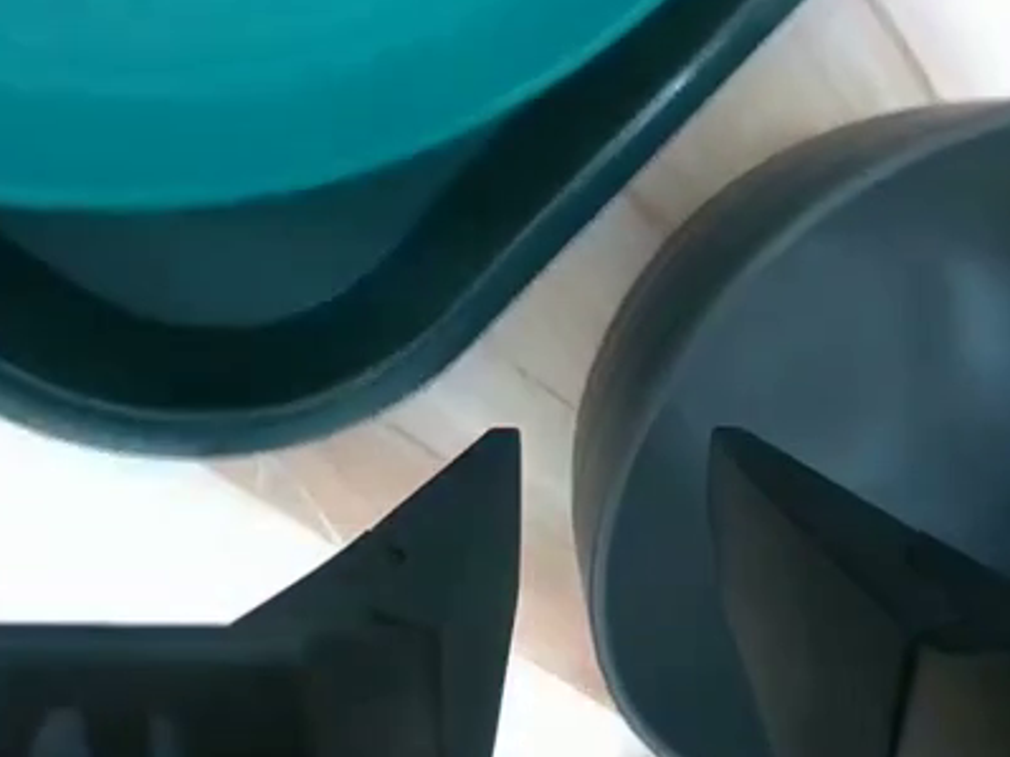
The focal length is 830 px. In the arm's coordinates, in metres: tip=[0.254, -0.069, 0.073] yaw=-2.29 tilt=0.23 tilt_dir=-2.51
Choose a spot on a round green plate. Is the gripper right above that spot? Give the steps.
Round green plate: pixel (41, 31)
Where the gripper would land: (515, 281)
Offset right in the picture ≈ -0.081 m
Offset up in the picture ≈ 0.050 m
Picture right, in the arm's axes = (cos(yaw), sin(yaw)) = (cos(-2.29), sin(-2.29)) = (-0.659, -0.752)
Picture up, in the arm's axes = (-sin(yaw), cos(yaw)) = (0.752, -0.659)
Move = offset right · picture right + offset up · picture up = -0.081 · (-0.659, -0.752) + 0.050 · (0.752, -0.659) = (0.091, 0.028) m
Goal = tip + move = (0.254, -0.069) + (0.091, 0.028) = (0.345, -0.041) m
Distance to move = √(0.091² + 0.028²) = 0.095 m
Lined up (within 0.02 m)? 0.095 ≥ 0.02, so no
